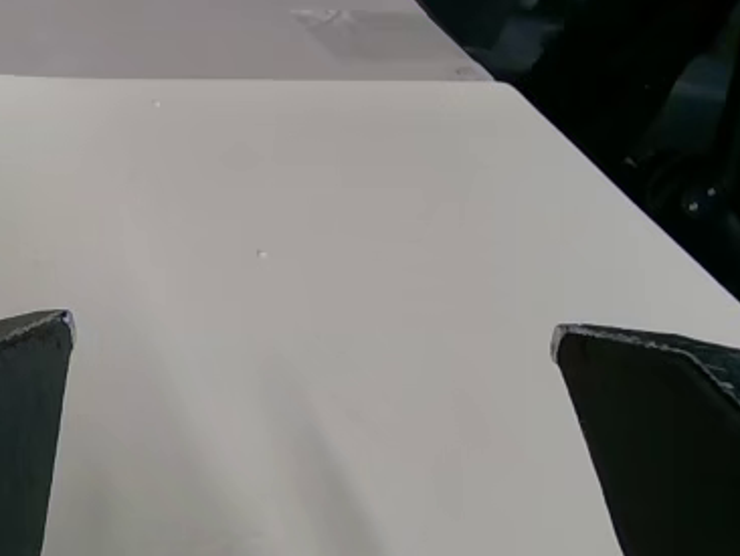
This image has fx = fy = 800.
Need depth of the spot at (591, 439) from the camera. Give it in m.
about 0.099 metres
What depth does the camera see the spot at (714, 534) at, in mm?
about 75 millimetres
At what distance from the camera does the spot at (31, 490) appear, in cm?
about 7.8 centimetres
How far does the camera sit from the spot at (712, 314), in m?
about 0.380 metres
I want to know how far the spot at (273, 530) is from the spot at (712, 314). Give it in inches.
about 10.2 inches
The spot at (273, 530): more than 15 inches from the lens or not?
no
